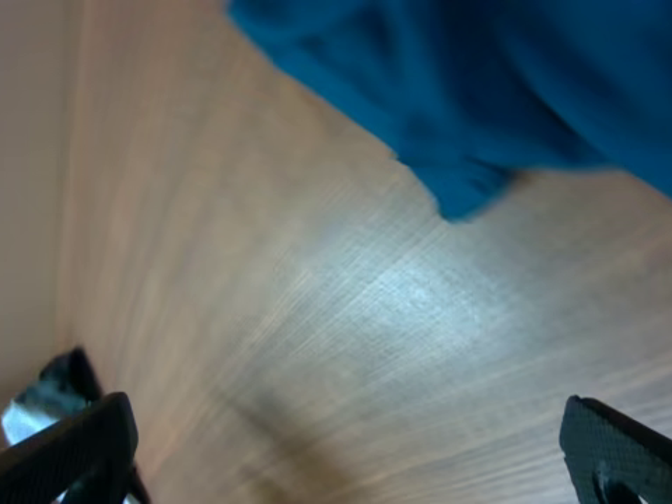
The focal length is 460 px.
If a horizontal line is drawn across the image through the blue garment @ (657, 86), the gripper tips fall below it.
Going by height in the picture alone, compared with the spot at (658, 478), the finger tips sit higher.
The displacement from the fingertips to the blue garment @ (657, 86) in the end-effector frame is 8.6 centimetres right, 6.1 centimetres up and 6.7 centimetres forward.
